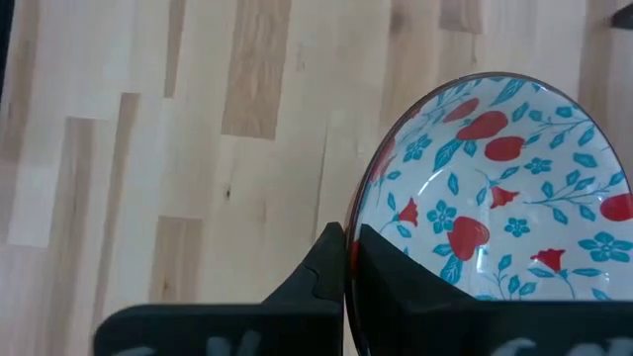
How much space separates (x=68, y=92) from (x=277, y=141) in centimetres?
18.2

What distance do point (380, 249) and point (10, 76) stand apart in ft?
1.140

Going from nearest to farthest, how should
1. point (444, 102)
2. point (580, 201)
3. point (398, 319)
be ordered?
point (398, 319) → point (444, 102) → point (580, 201)

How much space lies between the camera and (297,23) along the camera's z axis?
0.278 meters

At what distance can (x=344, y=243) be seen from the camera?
0.089m

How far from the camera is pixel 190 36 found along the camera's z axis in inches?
10.81

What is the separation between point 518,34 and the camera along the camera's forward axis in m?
0.284

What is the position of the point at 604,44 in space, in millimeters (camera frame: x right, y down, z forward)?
(257, -123, 286)

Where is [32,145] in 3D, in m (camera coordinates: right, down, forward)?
(-0.240, -0.030, 0.267)

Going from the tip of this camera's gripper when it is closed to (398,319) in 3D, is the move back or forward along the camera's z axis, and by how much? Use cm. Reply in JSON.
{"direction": "back", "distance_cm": 4.8}

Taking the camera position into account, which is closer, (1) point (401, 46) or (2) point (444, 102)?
(2) point (444, 102)

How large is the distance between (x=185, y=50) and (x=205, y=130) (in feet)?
0.232

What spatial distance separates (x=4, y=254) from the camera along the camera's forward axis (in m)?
0.263

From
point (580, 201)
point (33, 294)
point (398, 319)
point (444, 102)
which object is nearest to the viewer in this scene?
point (398, 319)

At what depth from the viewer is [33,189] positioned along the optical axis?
266mm

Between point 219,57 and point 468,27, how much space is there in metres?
0.220

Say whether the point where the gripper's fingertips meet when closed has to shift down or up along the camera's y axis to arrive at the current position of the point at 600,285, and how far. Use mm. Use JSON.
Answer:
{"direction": "down", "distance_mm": 23}

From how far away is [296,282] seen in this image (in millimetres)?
66

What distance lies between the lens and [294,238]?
0.272 meters

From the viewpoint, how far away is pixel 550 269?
139 millimetres

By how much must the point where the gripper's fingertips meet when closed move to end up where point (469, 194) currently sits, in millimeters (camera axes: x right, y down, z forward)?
(59, -13, 38)

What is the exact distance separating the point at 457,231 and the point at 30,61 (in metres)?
0.353

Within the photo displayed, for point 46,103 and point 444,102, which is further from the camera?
point 46,103

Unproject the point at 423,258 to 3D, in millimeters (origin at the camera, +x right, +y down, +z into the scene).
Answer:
(48, 35, 147)

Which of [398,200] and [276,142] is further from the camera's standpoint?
[276,142]

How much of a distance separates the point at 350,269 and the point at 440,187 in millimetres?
75

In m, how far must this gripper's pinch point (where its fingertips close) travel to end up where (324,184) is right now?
0.166
